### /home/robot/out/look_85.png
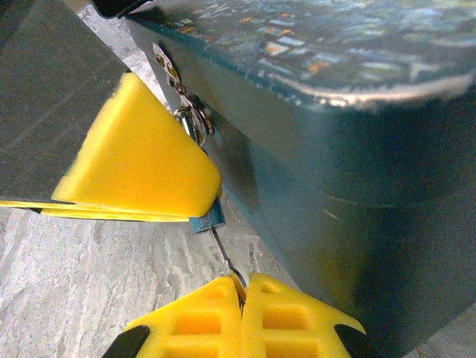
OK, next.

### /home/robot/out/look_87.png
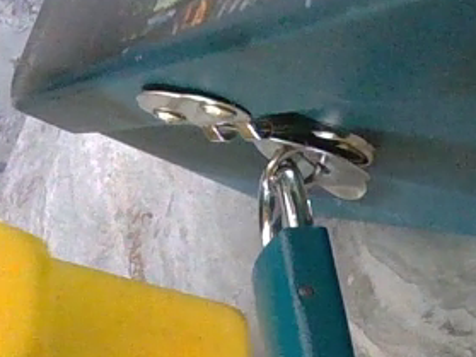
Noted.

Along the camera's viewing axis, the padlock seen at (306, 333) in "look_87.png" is 3.4 inches out.
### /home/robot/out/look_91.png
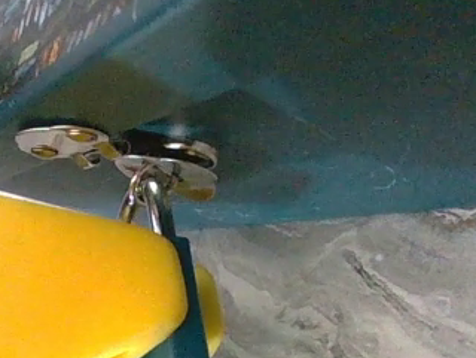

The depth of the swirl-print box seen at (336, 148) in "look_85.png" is 1.6 inches.
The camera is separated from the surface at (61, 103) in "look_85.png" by 2.7 inches.
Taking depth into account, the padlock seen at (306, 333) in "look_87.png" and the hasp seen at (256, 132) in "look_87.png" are 1.2 inches apart.
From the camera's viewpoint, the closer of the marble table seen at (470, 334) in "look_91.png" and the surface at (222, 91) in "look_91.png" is the surface at (222, 91) in "look_91.png".
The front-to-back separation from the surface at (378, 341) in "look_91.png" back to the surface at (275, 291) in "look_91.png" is 1.0 inches.
